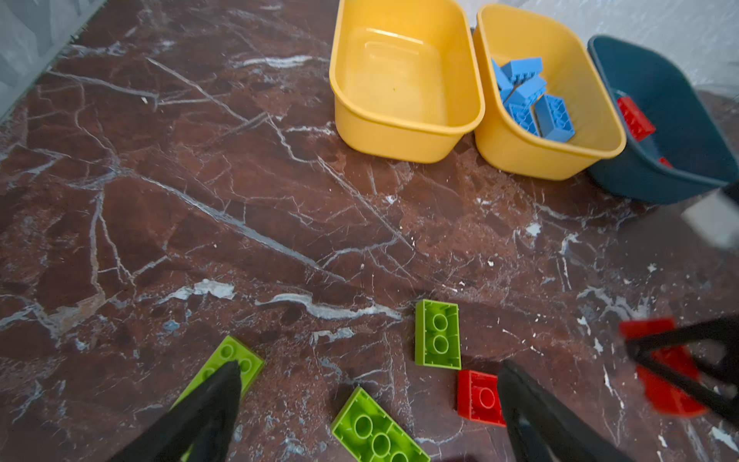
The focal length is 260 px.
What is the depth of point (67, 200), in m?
0.223
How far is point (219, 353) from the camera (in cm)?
18.0
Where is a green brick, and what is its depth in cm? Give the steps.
Pixel: (437, 316)
Edge pixels: (415, 334), (459, 335)
Size in pixels = sqrt((459 - 415)^2 + (335 - 334)^2) = 44 px
Physical size ≈ 3.7 cm
Depth = focal length * physical size / size in pixels = 260 * 3.7 / 44 = 21.9 cm
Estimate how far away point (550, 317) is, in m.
0.263
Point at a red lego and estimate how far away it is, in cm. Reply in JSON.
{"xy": [478, 403], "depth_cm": 20.1}
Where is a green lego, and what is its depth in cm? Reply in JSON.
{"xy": [368, 432], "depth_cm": 17.9}
